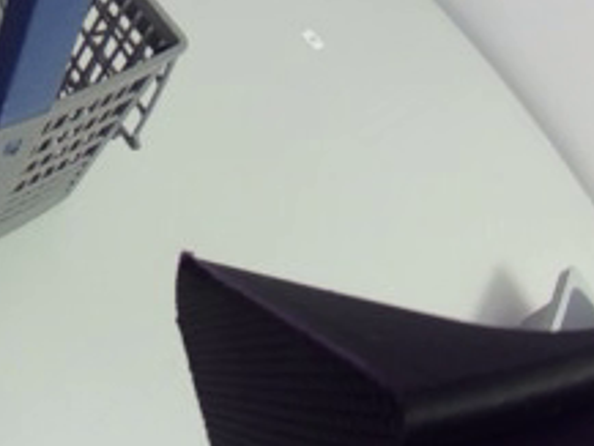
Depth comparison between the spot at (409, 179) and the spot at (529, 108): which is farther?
The spot at (529, 108) is more distant.
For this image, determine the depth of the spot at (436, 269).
Somewhere near 43.9 cm.
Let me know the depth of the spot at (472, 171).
The camera is 53.4 cm from the spot at (472, 171).
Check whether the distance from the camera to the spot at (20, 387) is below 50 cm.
Yes.
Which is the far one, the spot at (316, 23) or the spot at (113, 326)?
Probably the spot at (316, 23).
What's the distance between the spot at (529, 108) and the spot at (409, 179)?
roughly 31.7 cm
